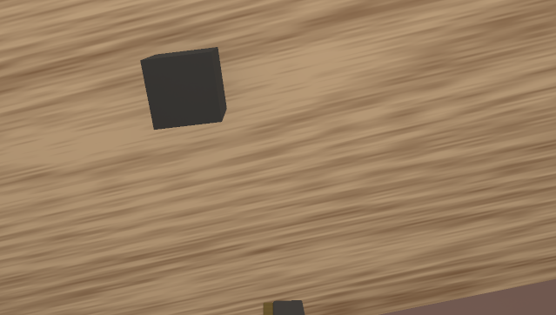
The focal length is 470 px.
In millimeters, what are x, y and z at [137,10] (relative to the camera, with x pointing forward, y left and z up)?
(200, 60, 63)

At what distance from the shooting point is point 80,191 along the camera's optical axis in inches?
8.79

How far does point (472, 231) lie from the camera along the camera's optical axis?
236mm

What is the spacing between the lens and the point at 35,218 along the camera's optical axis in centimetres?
22.7

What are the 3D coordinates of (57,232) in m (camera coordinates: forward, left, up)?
(0.229, 0.109, -0.037)

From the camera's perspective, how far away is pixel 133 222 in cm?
22.9

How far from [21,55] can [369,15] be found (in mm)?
153

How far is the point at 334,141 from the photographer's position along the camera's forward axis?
0.220 m

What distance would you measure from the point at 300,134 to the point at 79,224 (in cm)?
11.7

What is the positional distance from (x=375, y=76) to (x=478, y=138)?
0.193ft

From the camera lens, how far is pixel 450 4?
0.204 metres

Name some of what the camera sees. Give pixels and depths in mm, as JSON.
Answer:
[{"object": "block", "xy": [184, 88], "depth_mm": 183}]

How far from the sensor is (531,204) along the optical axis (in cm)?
23.3

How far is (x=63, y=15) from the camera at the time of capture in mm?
200
